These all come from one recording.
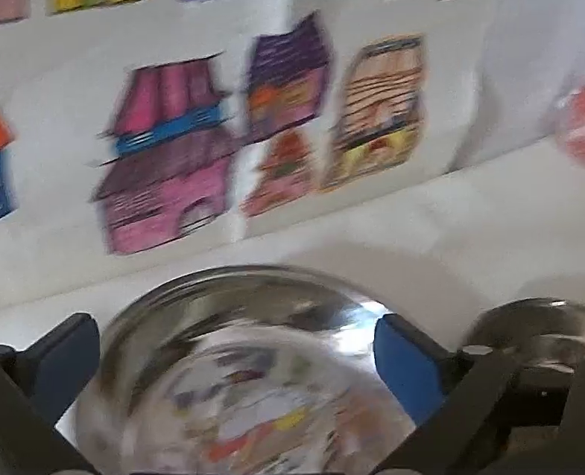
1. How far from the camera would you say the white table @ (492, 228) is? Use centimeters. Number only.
39.9
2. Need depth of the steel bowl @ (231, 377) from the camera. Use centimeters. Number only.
25.6
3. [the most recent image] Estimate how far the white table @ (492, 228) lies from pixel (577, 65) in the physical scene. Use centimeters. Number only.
22.0
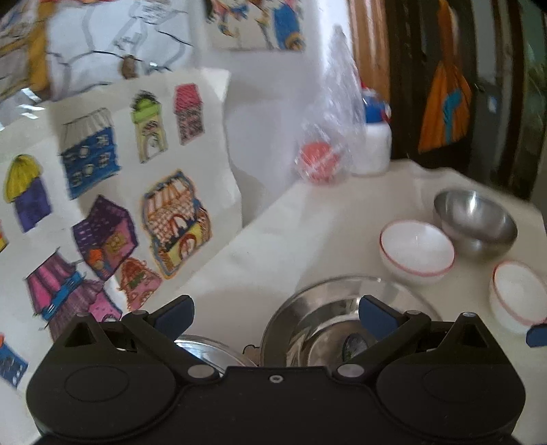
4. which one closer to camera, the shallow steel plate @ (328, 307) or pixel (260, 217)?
shallow steel plate @ (328, 307)
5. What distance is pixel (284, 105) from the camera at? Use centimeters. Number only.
38.9
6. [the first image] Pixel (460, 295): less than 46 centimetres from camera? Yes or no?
Yes
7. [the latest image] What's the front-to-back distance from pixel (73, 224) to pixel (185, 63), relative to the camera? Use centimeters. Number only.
4.9
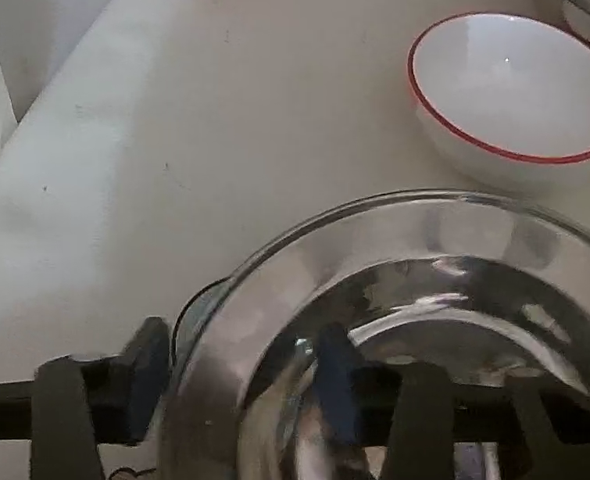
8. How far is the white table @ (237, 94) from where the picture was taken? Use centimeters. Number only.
27.1
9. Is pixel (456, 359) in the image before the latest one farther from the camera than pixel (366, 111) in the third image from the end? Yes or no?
No
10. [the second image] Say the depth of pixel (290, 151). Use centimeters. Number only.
43.8
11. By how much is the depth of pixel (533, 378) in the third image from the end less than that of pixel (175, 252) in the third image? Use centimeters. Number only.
12.4
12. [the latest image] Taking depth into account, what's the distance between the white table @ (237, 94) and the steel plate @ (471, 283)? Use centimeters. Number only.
14.5
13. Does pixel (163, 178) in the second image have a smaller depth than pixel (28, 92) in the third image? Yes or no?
Yes
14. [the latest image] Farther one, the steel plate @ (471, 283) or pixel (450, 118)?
pixel (450, 118)
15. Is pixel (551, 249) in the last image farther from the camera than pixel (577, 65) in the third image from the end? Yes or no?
No
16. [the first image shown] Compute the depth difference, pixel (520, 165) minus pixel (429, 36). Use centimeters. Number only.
13.2
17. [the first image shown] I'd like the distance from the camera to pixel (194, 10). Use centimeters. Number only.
23.3
